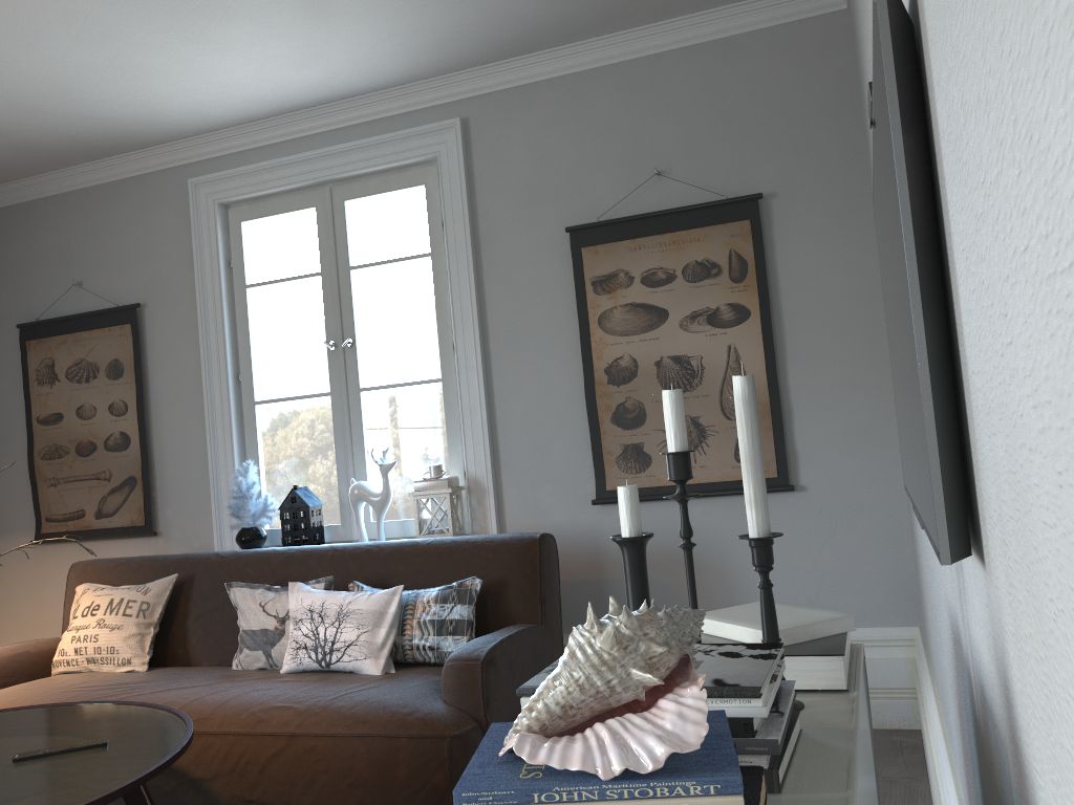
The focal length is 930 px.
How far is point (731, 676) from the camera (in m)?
1.065
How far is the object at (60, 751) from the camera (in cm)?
227.5
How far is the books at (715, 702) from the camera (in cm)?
106.2
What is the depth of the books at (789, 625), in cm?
142.9
